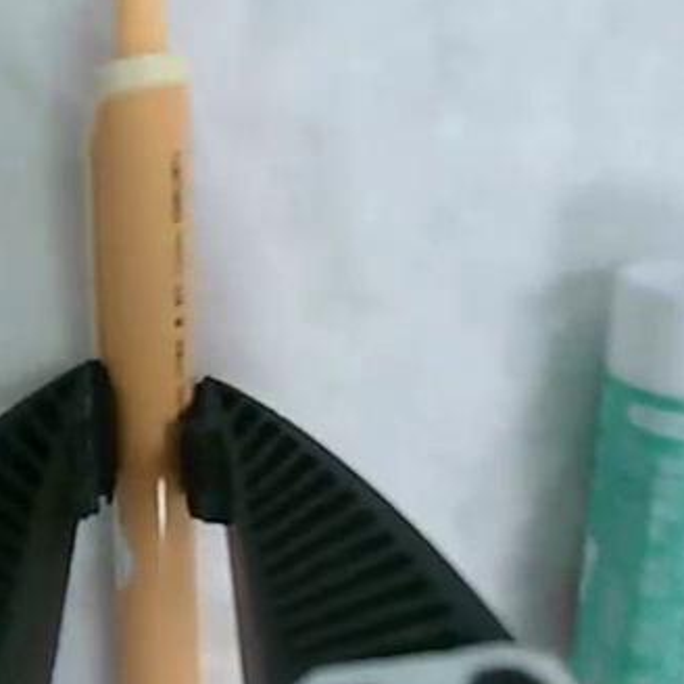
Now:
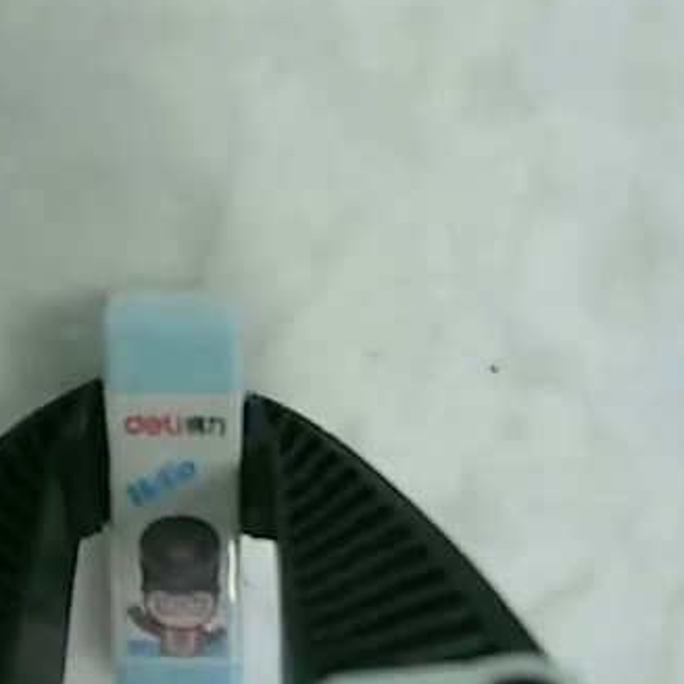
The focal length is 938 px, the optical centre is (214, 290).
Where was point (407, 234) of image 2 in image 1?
hidden
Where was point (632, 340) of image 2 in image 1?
hidden
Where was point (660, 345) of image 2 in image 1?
hidden
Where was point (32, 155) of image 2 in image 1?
out of view
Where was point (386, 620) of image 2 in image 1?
on the gripper
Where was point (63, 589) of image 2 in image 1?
on the gripper
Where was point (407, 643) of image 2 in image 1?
on the gripper
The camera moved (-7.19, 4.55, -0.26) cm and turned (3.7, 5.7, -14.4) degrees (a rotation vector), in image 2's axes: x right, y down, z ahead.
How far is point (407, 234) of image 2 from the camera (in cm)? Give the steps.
Match in image 1: hidden, so can't triangulate
Estimated depth ≈ 12.5 cm
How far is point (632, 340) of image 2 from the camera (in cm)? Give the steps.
Match in image 1: hidden, so can't triangulate
Estimated depth ≈ 12.9 cm
